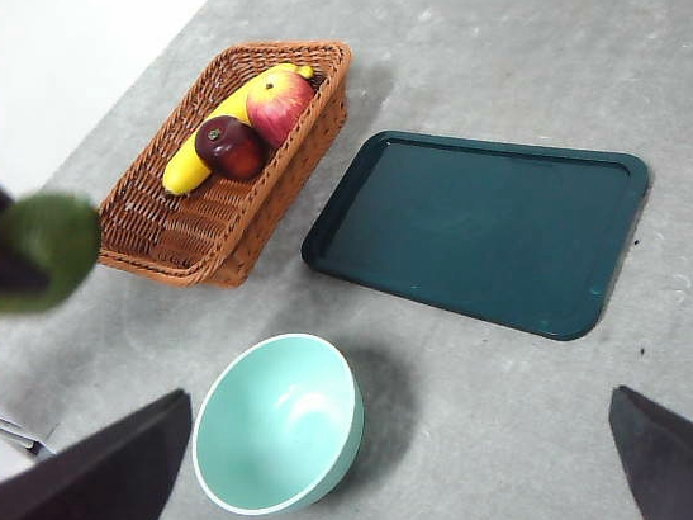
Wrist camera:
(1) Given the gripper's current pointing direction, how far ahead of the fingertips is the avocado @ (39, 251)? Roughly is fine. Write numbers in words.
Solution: one hundred sixty-five millimetres
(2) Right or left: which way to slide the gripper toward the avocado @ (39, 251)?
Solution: left
